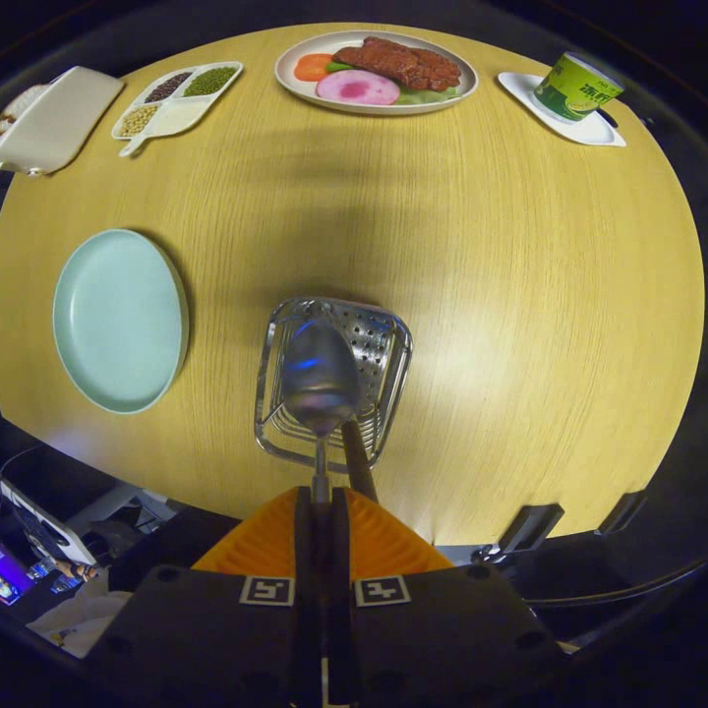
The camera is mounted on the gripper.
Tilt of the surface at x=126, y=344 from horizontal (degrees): 2
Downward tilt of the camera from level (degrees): 79
